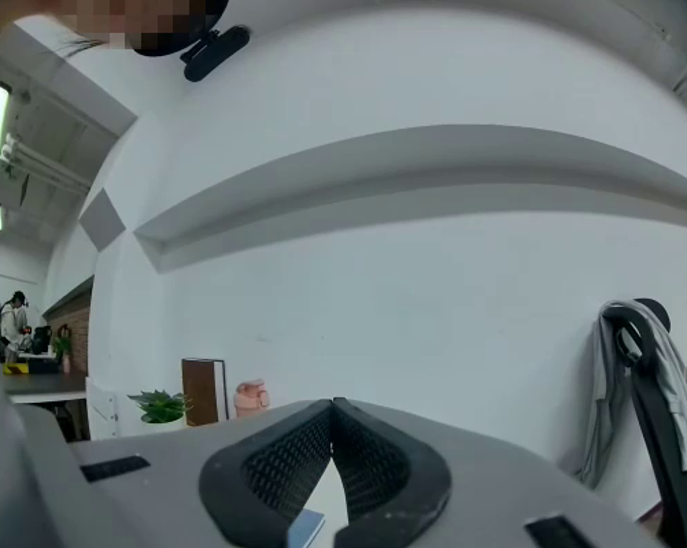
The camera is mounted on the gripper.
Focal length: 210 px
Q1. Please report the distance between the lens and the point at (285, 367).
a. 724 mm b. 493 mm c. 336 mm
A1. b

Q2. How far is the point at (347, 103) from me, looking through this camera?
a. 702 mm b. 474 mm
A2. b

Q3. how far between the point at (347, 103) and the point at (285, 367)
a. 1444 mm b. 177 mm c. 717 mm d. 356 mm
A3. c

Q4. Quick one: depth of the point at (394, 384)?
a. 689 mm b. 427 mm c. 265 mm
A4. b

Q5. Where along the depth axis is the point at (221, 155), counting from the camera?
a. 141 mm b. 72 mm c. 276 mm d. 540 mm
A5. d

Q6. Tell me how far it is between the point at (196, 144) and the point at (394, 384).
a. 1015 mm b. 178 mm c. 568 mm d. 318 mm
A6. a

Q7. Guess how far the point at (218, 269) is from the lens.
a. 624 mm b. 334 mm
A7. a

Q8. Length of the straight line joining the point at (218, 269) and the point at (221, 155)?
a. 178 mm b. 124 mm c. 364 mm d. 254 mm
A8. c

